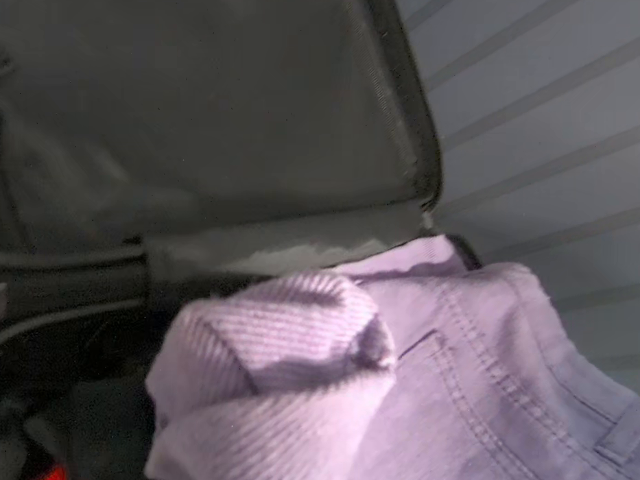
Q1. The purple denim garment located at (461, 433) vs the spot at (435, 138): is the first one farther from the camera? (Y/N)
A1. N

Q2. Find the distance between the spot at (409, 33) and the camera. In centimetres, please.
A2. 47.5 cm

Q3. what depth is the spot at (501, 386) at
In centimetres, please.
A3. 26.4 cm

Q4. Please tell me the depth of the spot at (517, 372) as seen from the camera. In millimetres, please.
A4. 270 mm

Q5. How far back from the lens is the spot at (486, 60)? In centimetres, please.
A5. 44.2 cm

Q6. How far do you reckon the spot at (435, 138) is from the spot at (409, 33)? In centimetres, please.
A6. 15.0 cm

